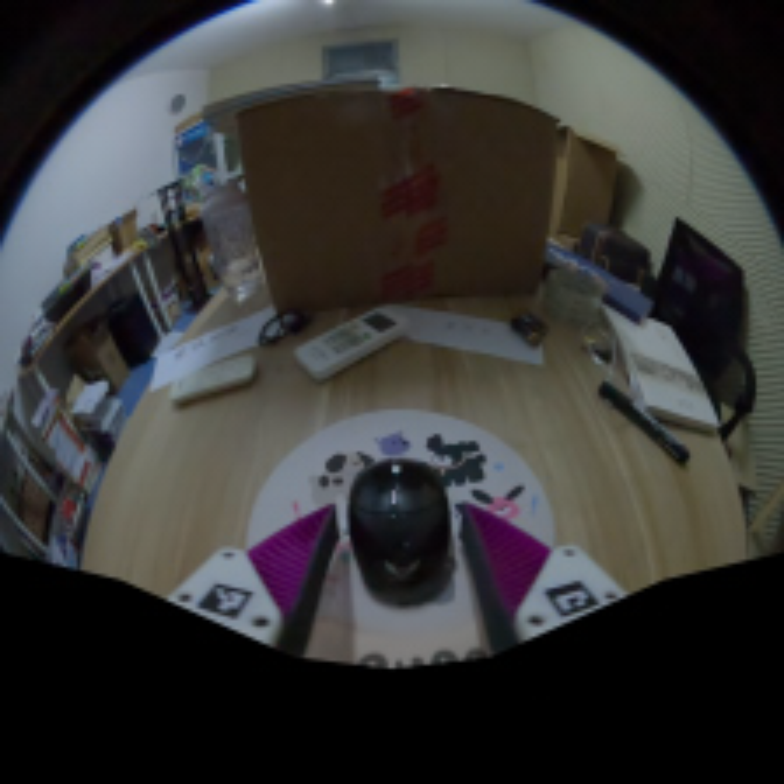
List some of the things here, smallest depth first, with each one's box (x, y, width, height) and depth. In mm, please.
large cardboard box: [238, 88, 318, 224], 312 mm
white remote control: [172, 357, 84, 49], 319 mm
white remote control: [294, 308, 112, 74], 330 mm
clear plastic container: [542, 270, 64, 59], 366 mm
white paper sheet: [396, 304, 146, 60], 382 mm
clear plastic bottle: [203, 182, 59, 119], 387 mm
white paper sheet: [150, 308, 126, 84], 395 mm
large cardboard box: [550, 126, 66, 112], 1214 mm

